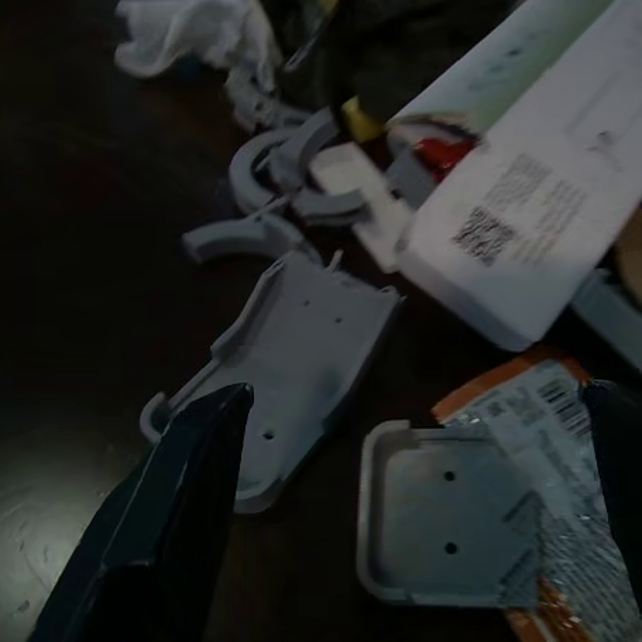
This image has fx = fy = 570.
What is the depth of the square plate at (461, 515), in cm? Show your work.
True span ≈ 4.8 cm
Endpoints: (357, 512), (539, 518)
Apparent span = √((539 - 357)² + (518 - 512)²) = 182 px
Depth = focal length · true span / apparent span = 570 · 4.8 / 182 = 15.0 cm
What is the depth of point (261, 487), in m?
0.150
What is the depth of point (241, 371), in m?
0.180
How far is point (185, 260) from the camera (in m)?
0.220
